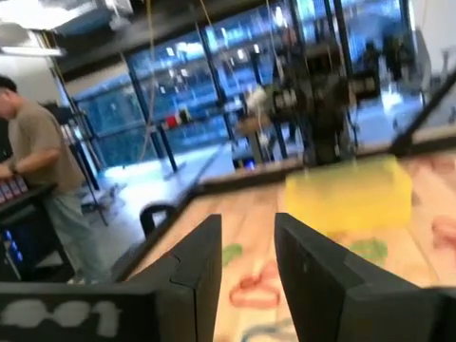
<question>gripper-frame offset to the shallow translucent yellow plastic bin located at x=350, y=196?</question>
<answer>The gripper should go 7.0 in right, 5.2 in down and 12.7 in forward.</answer>
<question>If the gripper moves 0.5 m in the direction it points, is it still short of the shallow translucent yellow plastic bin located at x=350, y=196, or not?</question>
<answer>No</answer>
